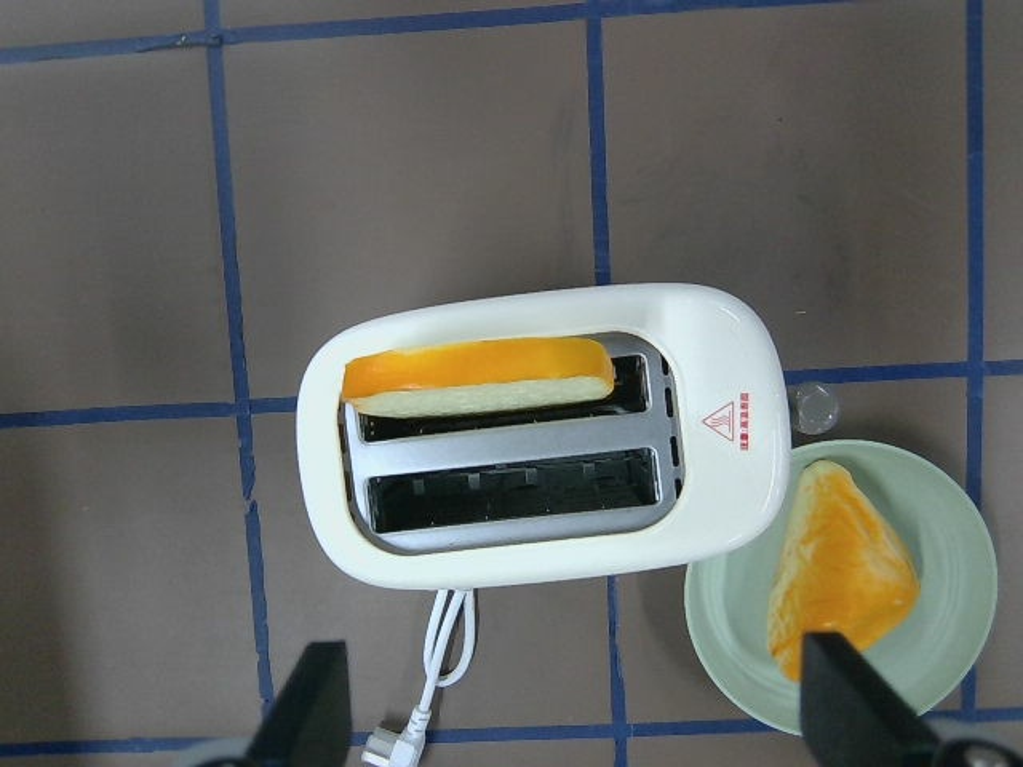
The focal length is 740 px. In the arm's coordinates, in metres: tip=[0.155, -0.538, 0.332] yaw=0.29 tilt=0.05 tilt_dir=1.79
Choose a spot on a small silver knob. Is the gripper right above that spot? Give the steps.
Small silver knob: pixel (812, 409)
Where the gripper would land: (541, 492)
Gap right in the image ≈ 0.188 m
Gap up in the image ≈ 0.023 m
Image right, in the arm's axes = (cos(yaw), sin(yaw)) = (cos(0.29), sin(0.29)) = (0.958, 0.286)
Image up, in the arm's axes = (-sin(yaw), cos(yaw)) = (-0.286, 0.958)
Move = gap right × image right + gap up × image up = 0.188 × (0.958, 0.286) + 0.023 × (-0.286, 0.958) = (0.174, 0.076) m
New position = tip + move = (0.155, -0.538) + (0.174, 0.076) = (0.329, -0.462) m
Distance to move = √(0.174² + 0.076²) = 0.190 m
Lined up (within 0.02 m)? 0.190 ≥ 0.02, so no
